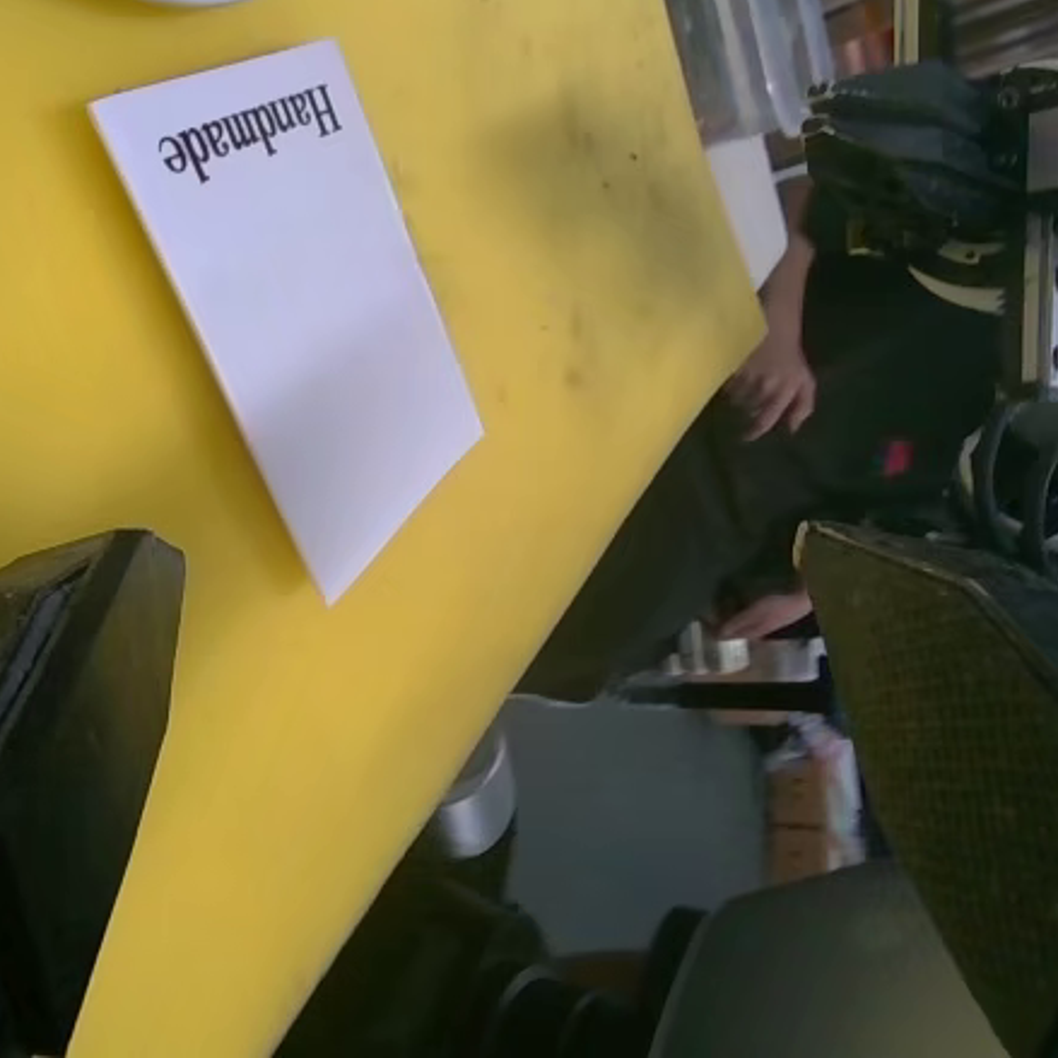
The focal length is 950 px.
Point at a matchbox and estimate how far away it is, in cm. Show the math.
Pixel: (290, 297)
Edge pixels: (209, 71), (416, 506)
Size in the image = sqrt((416 - 209)^2 + (506 - 71)^2) = 482 px
Real size ≈ 8.6 cm
Distance from the camera = focal length * real size / size in the image = 950 * 8.6 / 482 = 17.0 cm
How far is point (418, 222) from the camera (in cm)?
21.2
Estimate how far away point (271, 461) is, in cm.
15.5
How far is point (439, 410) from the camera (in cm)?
20.2
